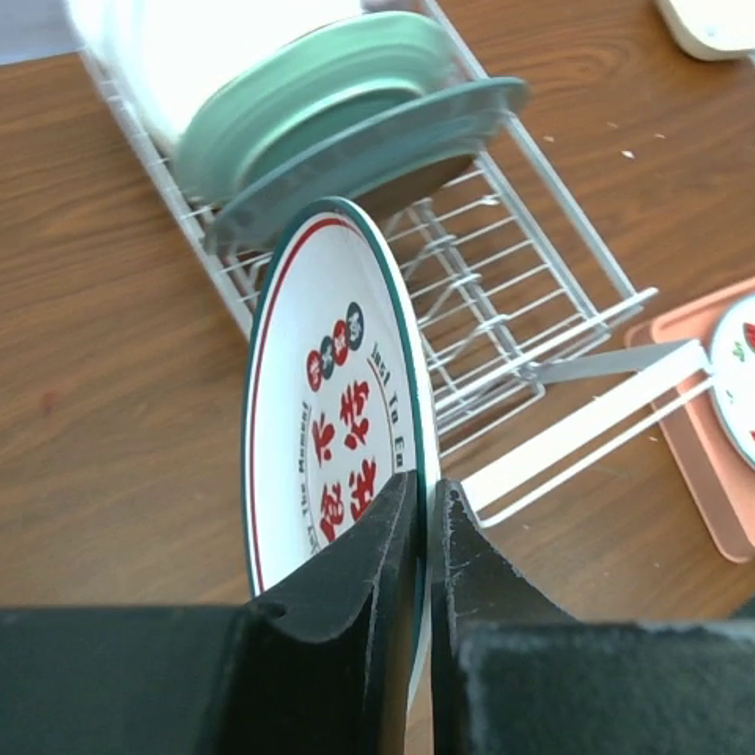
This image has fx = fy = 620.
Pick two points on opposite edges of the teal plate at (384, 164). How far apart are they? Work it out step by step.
True size: about 20.6 cm
Edge pixels: (210, 251), (528, 92)
Size in the image = sqrt((528 - 210)^2 + (251 - 92)^2) = 356 px
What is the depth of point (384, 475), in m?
0.180
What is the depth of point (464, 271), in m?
0.505
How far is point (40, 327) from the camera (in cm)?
45.0
